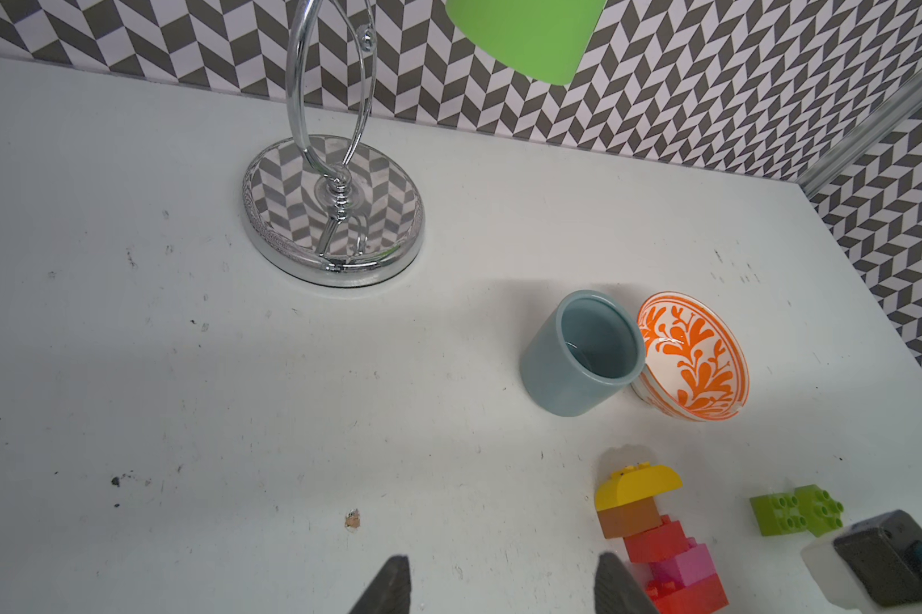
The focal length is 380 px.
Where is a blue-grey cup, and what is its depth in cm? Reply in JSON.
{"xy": [584, 372], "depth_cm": 26.4}
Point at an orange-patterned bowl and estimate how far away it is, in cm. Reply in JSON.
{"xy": [694, 380], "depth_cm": 36.8}
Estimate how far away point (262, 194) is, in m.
0.300
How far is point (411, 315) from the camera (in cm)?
32.2
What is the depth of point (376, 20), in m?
0.352
